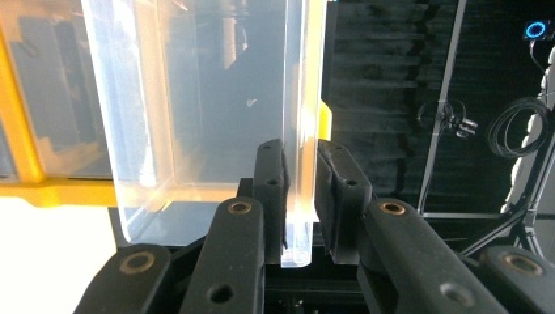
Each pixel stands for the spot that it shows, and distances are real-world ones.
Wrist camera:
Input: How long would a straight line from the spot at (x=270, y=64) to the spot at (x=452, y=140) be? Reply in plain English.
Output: The 3D distance between the spot at (x=270, y=64) and the spot at (x=452, y=140) comes to 213.2 cm.
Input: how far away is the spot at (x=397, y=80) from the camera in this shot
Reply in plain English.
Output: The range from the camera to the spot at (x=397, y=80) is 182.1 cm.
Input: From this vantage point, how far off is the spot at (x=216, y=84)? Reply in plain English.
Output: Relative to the camera, the spot at (x=216, y=84) sits at a depth of 17.4 cm.
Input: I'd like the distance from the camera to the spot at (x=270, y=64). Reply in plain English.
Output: Seen from the camera, the spot at (x=270, y=64) lies at a depth of 17.0 cm.
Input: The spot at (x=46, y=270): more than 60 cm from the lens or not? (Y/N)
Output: N
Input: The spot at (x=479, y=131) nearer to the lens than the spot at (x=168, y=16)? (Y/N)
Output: N
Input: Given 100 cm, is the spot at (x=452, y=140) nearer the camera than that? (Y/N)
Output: N
